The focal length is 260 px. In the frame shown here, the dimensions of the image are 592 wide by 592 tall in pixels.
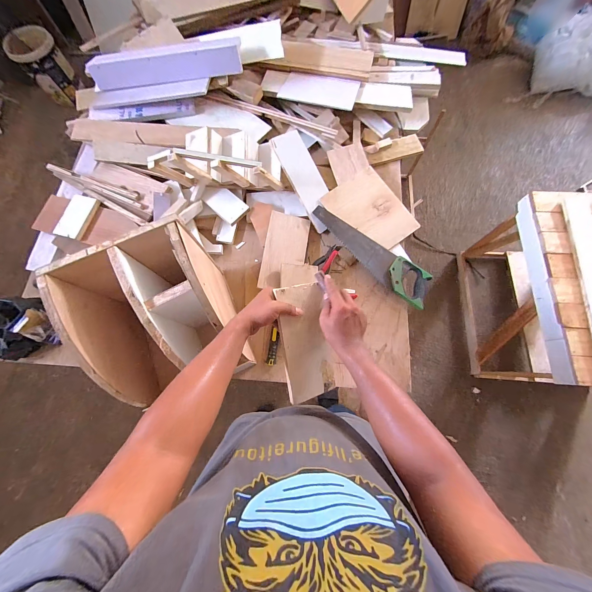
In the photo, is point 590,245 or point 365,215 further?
point 590,245

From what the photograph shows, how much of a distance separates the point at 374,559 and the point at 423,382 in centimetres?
145.2

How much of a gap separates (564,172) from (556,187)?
0.447 feet

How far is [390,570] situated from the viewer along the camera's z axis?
207 mm

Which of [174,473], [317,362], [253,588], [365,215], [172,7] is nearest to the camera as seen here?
[253,588]

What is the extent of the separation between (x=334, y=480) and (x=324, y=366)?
289 millimetres

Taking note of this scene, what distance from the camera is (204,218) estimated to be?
0.917 m

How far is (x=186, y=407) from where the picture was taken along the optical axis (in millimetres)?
374

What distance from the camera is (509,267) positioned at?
5.073 ft

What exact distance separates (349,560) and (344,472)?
114mm

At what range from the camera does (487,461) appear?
51.69 inches

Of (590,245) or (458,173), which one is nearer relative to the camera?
(590,245)

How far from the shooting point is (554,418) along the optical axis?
1257 millimetres

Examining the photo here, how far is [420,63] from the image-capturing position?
1071 mm

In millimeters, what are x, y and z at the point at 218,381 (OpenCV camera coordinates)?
(-126, 140, 425)

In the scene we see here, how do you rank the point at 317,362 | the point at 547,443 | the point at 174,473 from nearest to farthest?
the point at 174,473, the point at 317,362, the point at 547,443

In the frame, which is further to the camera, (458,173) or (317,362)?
(458,173)

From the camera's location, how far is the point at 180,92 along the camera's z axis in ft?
2.950

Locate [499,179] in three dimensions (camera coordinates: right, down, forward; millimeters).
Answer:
(1420, -815, 1808)

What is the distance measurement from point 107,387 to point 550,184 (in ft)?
8.620

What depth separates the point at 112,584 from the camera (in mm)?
179

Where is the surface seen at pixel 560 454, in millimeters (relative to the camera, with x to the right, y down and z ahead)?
(1287, 771, 1261)

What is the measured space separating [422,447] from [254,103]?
1.094 meters
